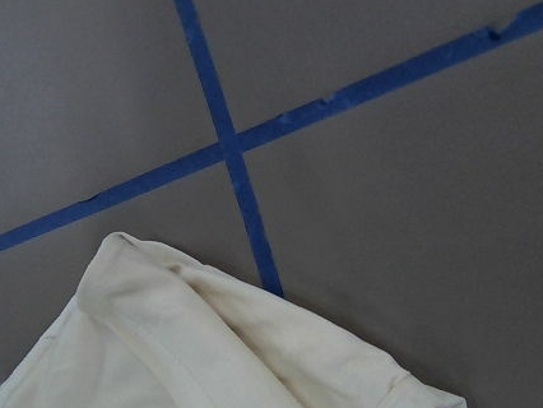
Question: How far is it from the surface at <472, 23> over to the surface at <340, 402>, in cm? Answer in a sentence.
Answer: As the crow flies, the surface at <472, 23> to the surface at <340, 402> is 17.4 cm.

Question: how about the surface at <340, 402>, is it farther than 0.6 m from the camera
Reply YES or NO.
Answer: NO

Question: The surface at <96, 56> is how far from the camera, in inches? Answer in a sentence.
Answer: Looking through the camera, the surface at <96, 56> is about 12.9 in away.

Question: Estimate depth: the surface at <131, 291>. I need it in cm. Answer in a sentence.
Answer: Looking through the camera, the surface at <131, 291> is about 28.7 cm away.

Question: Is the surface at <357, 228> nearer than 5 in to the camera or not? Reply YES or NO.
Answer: NO

